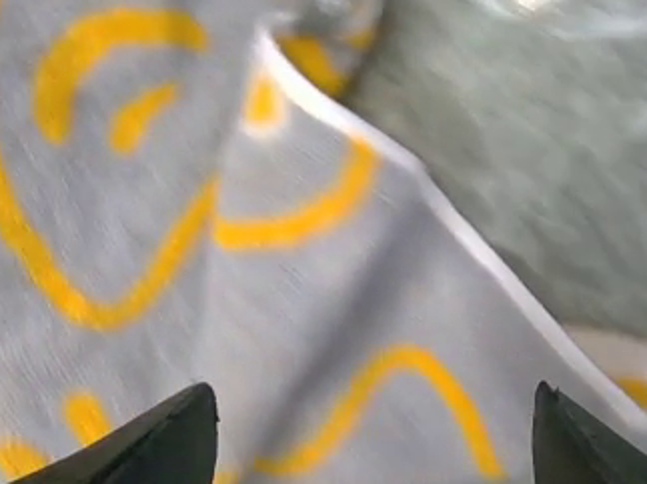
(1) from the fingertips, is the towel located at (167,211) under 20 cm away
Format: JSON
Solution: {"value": true}
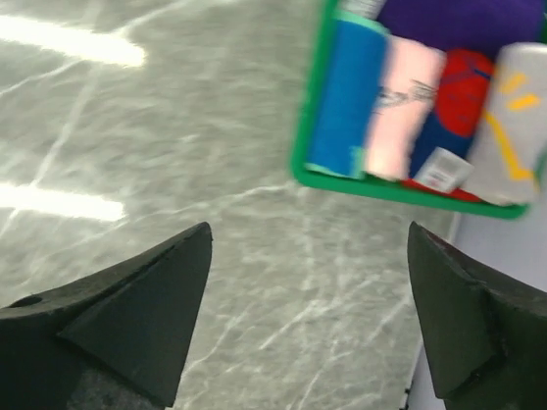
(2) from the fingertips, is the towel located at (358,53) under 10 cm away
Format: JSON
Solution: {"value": false}
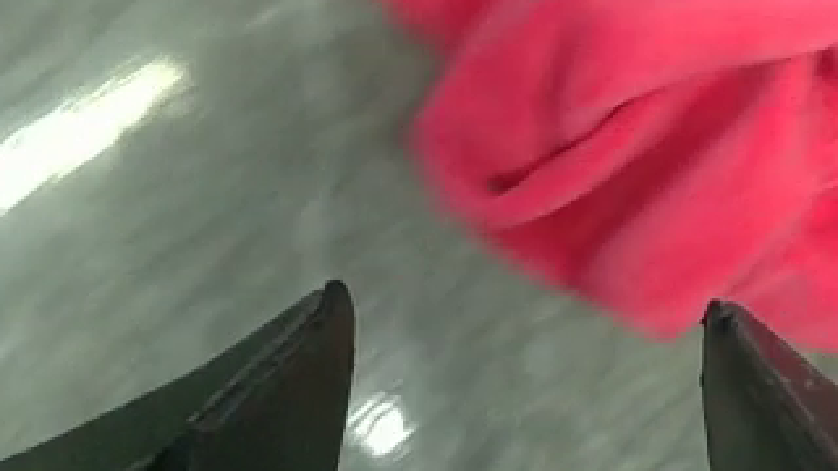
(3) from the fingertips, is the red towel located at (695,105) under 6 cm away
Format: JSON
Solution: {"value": false}
